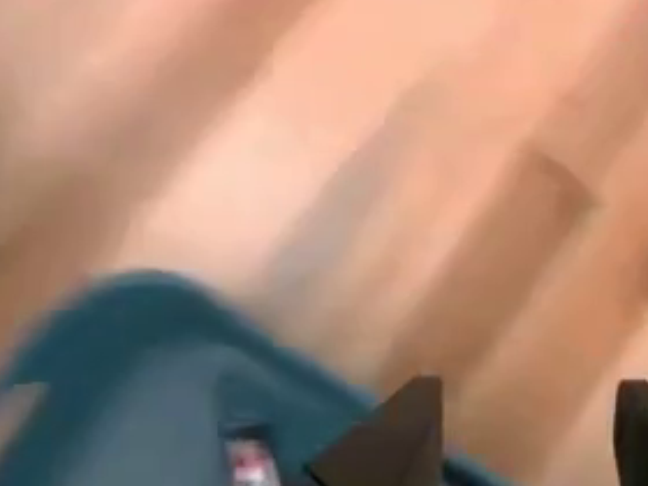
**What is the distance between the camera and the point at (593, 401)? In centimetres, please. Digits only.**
28.0

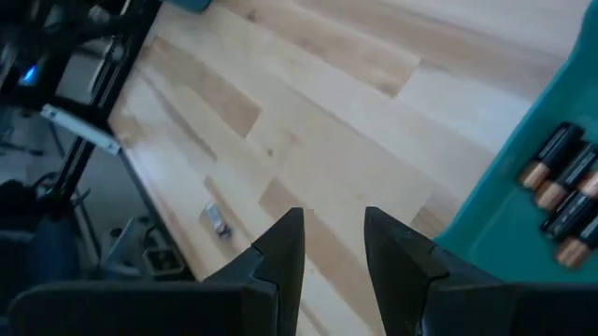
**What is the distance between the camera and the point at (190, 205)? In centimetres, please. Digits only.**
43.6

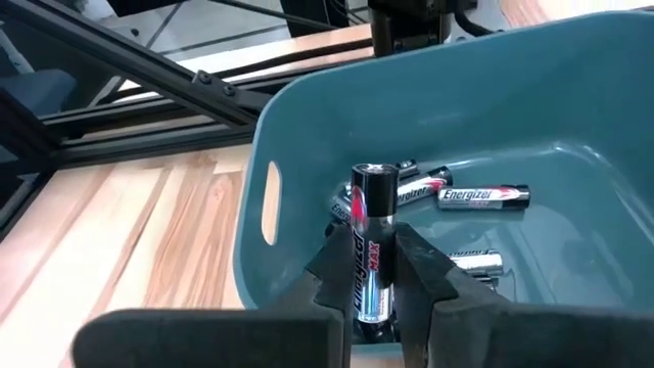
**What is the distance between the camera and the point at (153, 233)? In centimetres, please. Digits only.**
25.8

